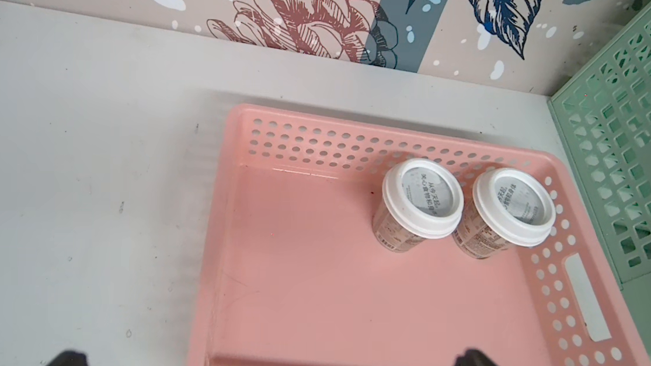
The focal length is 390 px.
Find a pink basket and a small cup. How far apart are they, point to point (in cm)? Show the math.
Pink basket: pixel (334, 328), depth ≈ 35.1 cm
Small cup: pixel (420, 197), depth ≈ 36.1 cm
Gap across the image ≈ 13.5 cm
Depth gap = 36.1 − 35.1 = 1.0 cm
Straight-line distance = √(gap across the image² + depth gap²) = √(13.5² + 1.0²) = 13.5 cm
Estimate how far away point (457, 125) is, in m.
0.522
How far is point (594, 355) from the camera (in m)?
0.320
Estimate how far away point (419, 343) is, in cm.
35.6
